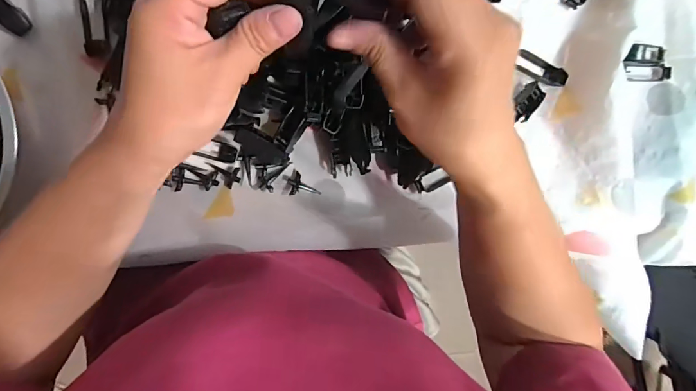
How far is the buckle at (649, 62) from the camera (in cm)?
39.6
